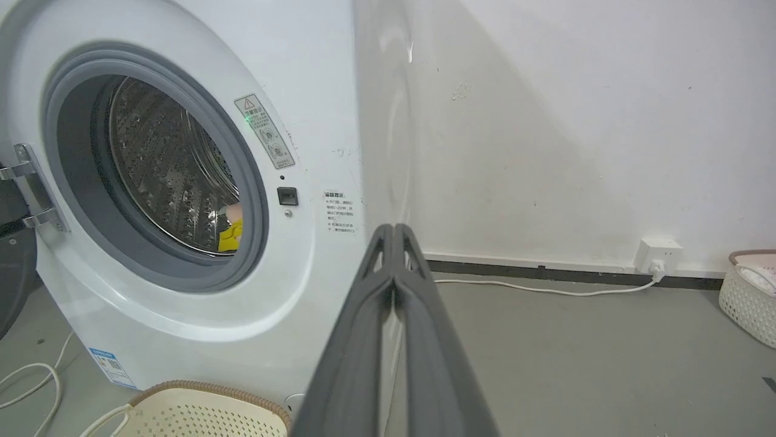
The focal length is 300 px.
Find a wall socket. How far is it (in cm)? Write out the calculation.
Pixel: (661, 249)
Edge pixels: (636, 255), (680, 256)
Apparent size = sqrt((680 - 636)^2 + (256 - 255)^2) = 44 px
Real size ≈ 11.3 cm
Depth = focal length * real size / apparent size = 300 * 11.3 / 44 = 77.0 cm
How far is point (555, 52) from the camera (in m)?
0.663
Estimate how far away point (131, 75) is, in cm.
31.7
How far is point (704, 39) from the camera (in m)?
0.604
